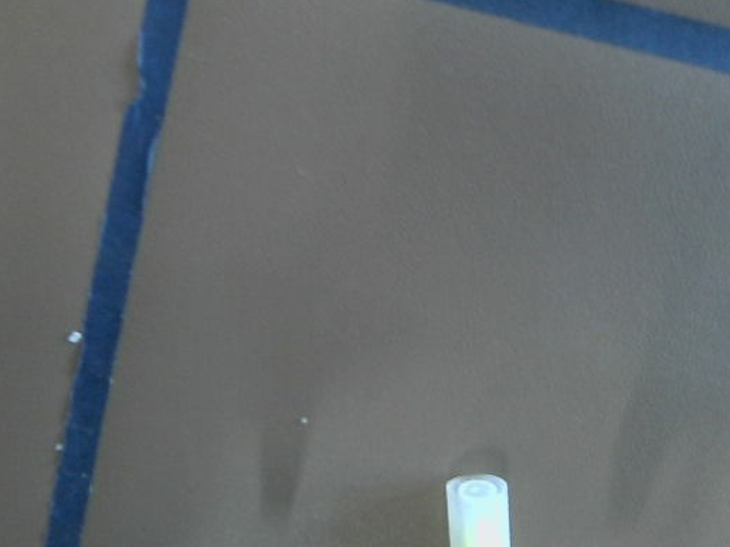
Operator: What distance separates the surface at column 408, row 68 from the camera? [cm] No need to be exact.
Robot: 15 cm
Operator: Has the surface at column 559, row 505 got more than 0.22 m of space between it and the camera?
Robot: Nope
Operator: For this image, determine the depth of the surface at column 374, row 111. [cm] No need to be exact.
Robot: 16 cm
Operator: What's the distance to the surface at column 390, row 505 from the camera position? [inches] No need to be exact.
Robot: 7 in
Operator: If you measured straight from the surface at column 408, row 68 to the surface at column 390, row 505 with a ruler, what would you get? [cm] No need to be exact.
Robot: 11 cm
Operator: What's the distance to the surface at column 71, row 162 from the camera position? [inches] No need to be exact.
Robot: 6 in
